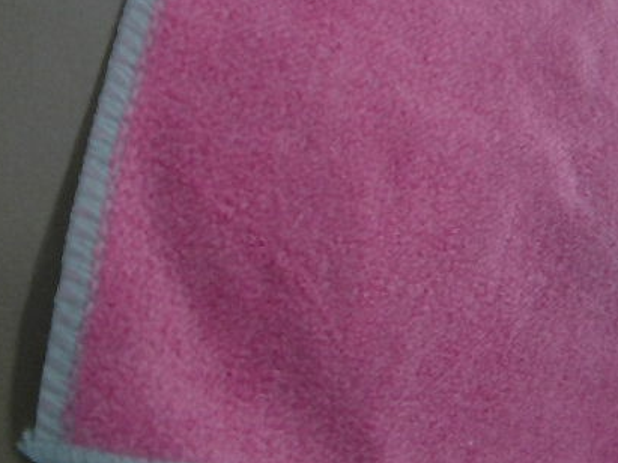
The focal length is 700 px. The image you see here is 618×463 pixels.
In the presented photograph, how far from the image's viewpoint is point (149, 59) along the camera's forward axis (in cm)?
15.4

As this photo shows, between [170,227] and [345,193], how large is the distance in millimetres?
47

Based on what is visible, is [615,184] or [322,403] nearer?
[322,403]

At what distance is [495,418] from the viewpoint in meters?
0.21

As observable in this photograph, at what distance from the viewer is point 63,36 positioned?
14.6 centimetres

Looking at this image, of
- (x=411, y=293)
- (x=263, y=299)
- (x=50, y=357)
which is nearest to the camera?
(x=50, y=357)

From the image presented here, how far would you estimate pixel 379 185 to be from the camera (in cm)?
18.5

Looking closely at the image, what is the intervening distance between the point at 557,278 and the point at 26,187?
155 millimetres

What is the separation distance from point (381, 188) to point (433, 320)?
40 mm

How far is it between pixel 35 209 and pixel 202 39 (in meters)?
0.05

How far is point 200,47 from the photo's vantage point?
160 mm

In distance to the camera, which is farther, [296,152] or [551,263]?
[551,263]

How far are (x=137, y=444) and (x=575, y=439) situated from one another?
139 millimetres

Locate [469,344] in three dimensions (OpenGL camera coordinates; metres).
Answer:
(0.045, -0.032, -0.201)

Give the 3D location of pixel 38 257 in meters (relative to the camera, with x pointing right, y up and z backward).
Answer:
(-0.057, -0.006, -0.145)

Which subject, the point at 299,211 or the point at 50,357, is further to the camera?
the point at 299,211

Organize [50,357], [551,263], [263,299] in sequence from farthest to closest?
[551,263], [263,299], [50,357]

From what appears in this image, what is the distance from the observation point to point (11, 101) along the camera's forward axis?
0.464 ft

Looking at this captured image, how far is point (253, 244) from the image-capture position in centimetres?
16.7

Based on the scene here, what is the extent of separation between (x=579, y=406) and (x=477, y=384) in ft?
0.14

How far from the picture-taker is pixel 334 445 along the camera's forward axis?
17.8 centimetres

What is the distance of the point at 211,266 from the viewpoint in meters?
0.16

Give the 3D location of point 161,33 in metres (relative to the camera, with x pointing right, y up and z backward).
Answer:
(-0.034, 0.045, -0.155)
